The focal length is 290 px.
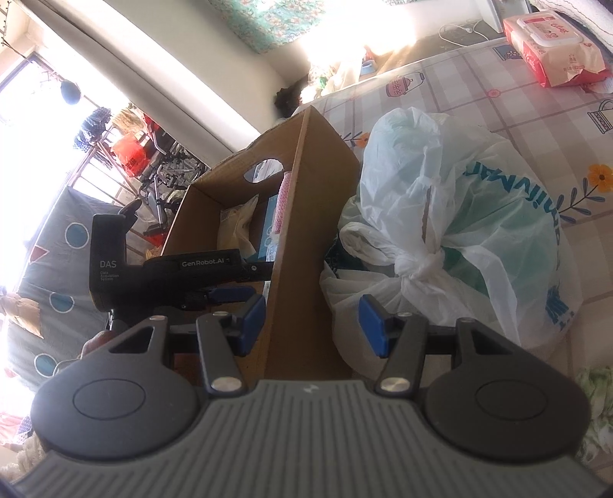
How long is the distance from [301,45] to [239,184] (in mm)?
1530

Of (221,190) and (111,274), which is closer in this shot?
(111,274)

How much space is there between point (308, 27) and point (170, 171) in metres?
1.295

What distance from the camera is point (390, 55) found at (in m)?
1.460

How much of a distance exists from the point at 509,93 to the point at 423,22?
4.810 feet

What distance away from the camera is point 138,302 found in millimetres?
220

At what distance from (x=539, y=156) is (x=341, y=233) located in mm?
241

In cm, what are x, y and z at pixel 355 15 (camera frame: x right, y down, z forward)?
(25.7, -127.8, 130.2)

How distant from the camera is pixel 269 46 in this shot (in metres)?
1.553

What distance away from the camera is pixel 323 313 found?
244mm

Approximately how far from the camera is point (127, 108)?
212.0cm

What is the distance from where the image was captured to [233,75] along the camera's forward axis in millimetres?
1462

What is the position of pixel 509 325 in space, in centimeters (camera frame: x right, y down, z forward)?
(11.0, 5.1, 12.6)

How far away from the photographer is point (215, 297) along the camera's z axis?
0.260 metres

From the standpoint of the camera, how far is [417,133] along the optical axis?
20.0cm

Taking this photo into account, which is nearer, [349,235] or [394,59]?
[349,235]

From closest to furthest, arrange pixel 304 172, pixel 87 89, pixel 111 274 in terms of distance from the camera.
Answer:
1. pixel 111 274
2. pixel 304 172
3. pixel 87 89

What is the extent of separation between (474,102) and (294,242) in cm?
32.2

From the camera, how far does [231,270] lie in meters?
0.243

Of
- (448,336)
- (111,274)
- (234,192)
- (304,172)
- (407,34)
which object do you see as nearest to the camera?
(448,336)

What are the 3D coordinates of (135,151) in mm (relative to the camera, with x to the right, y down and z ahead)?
(-1304, -616, 1773)

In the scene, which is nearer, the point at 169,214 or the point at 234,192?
the point at 234,192

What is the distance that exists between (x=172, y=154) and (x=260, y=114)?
0.671m
